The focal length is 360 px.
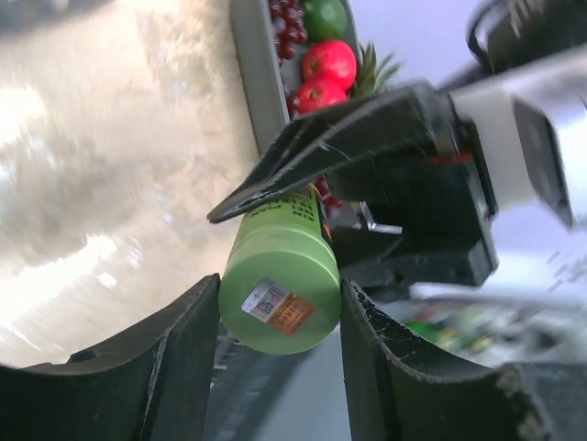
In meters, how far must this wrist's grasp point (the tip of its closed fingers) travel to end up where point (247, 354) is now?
0.297

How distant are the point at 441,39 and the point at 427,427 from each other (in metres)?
0.669

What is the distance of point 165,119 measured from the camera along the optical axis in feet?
1.091

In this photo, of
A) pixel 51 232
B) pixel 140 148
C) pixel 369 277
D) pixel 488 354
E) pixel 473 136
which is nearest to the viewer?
pixel 473 136

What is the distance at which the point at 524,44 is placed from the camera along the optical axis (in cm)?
17.2

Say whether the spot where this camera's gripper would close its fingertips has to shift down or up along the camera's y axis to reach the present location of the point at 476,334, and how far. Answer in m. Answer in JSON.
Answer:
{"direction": "down", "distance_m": 0.213}

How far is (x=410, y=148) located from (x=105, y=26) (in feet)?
0.878

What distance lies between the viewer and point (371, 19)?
62.2 cm

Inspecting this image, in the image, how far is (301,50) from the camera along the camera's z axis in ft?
1.720

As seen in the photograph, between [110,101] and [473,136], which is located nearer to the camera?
[473,136]

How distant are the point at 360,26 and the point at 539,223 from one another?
18.59 inches

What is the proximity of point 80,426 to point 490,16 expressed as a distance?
9.48 inches

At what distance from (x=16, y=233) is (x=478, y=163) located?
0.277 metres

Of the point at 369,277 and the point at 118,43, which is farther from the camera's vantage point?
the point at 118,43

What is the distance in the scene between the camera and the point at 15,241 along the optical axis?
0.758 feet

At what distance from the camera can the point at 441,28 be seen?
1.907 ft

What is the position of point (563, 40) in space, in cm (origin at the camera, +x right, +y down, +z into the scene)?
(12.0, -8.3, 16.1)

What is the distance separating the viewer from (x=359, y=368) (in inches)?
3.51

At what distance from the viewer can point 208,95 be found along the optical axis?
379 millimetres

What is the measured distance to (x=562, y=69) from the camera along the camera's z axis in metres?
0.131

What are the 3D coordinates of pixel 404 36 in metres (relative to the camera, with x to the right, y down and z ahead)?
(0.182, -0.322, 0.611)

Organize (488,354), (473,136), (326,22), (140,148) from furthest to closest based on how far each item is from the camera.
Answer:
(488,354) > (326,22) > (140,148) > (473,136)

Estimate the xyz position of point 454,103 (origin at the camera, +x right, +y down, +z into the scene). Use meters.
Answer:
(0.066, -0.051, 0.151)

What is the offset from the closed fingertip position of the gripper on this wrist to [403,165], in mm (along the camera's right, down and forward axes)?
(59, -53, 27)

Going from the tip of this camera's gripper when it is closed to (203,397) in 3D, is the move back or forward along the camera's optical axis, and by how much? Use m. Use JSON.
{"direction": "back", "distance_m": 0.038}

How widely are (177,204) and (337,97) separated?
0.844ft

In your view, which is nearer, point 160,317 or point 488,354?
point 160,317
